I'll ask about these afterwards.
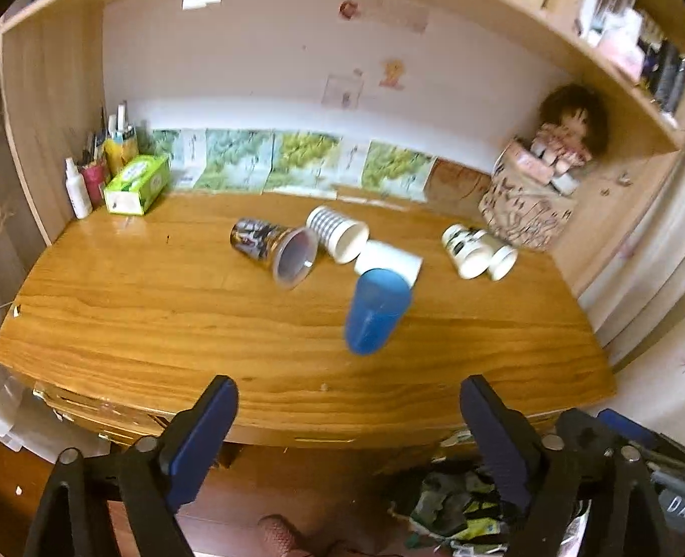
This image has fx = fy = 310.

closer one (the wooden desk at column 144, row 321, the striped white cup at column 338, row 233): The wooden desk.
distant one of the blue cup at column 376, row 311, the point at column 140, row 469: The blue cup at column 376, row 311.
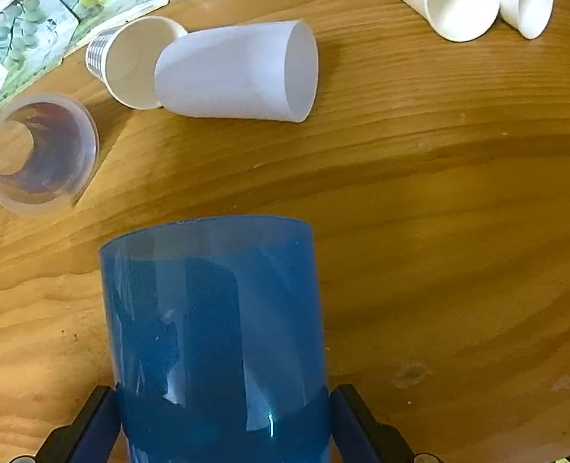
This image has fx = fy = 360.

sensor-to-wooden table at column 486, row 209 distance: 17.1 cm.
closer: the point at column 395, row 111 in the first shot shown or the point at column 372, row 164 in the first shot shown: The point at column 395, row 111 in the first shot shown.
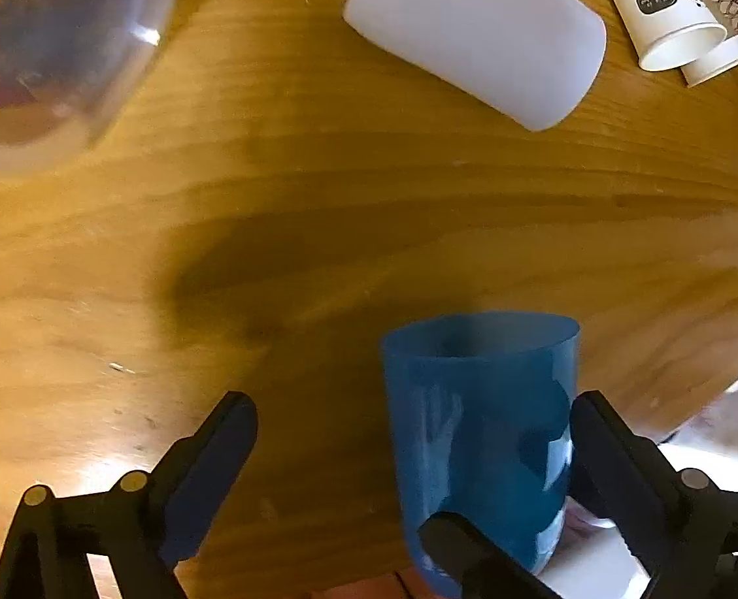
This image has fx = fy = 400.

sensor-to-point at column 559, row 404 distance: 10.7 cm.
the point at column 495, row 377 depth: 10.0 cm.
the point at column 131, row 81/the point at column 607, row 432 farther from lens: The point at column 131, row 81.
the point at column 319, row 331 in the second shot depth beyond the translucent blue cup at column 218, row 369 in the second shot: 2.2 cm.
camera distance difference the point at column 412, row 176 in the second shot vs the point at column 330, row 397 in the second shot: 8.2 cm.
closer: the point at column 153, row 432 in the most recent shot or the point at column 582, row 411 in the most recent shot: The point at column 582, row 411 in the most recent shot.
